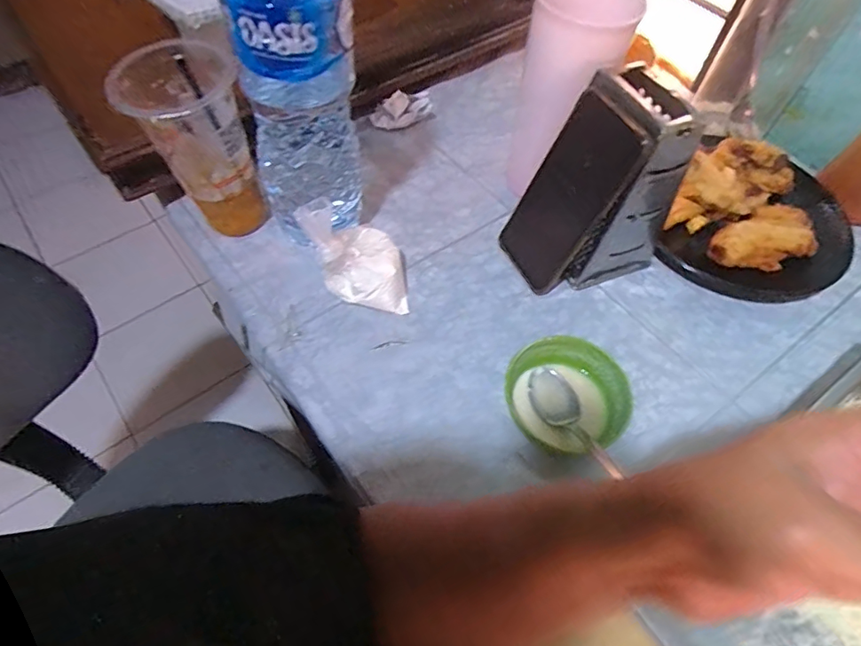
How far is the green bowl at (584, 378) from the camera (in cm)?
40.0
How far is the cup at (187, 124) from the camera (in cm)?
45.0
